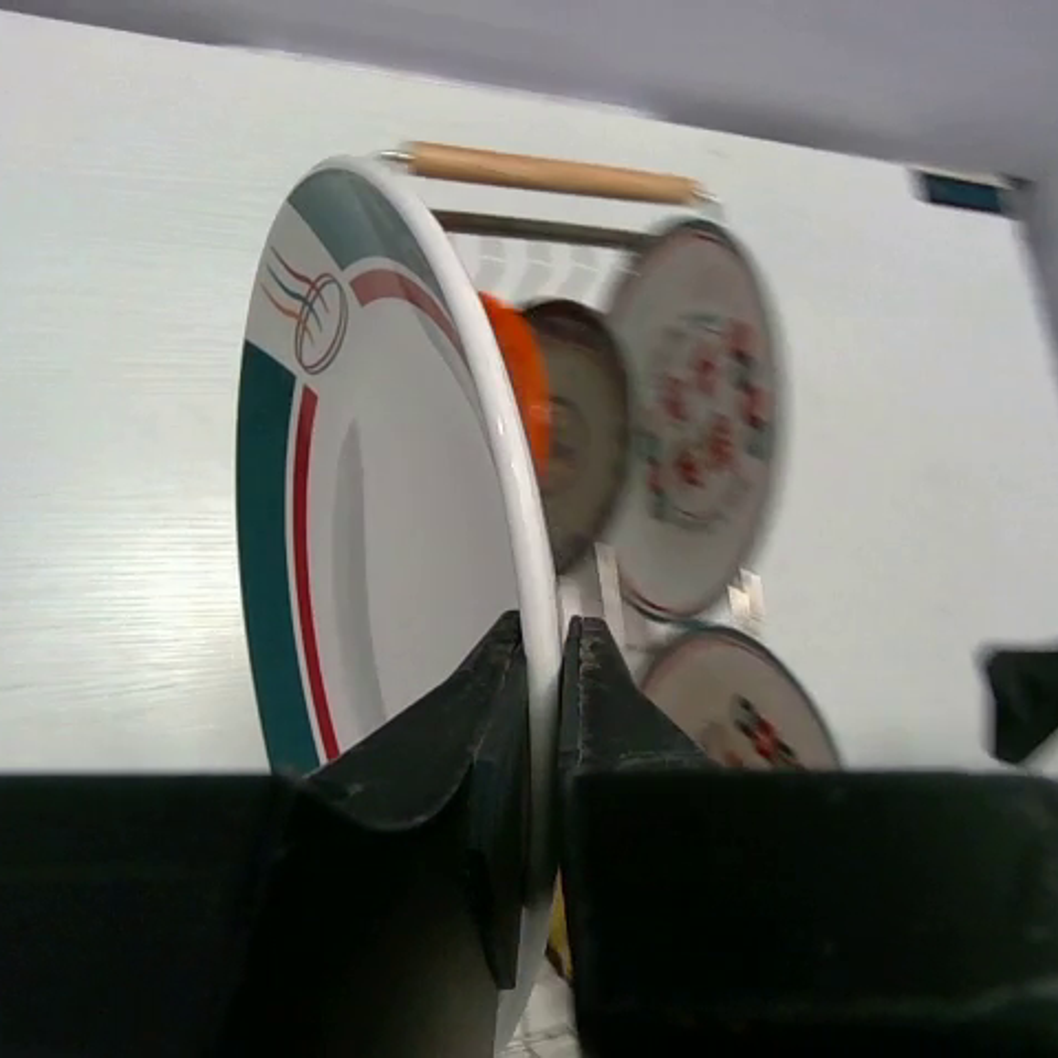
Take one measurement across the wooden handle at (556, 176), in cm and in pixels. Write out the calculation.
Actual size ~ 15.3 cm
Endpoints: (391, 155), (705, 196)
Size in the image = sqrt((705 - 391)**2 + (196 - 155)**2) = 317 px
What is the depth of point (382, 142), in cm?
57.8
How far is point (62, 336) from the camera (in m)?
0.475
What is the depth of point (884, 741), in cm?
60.0
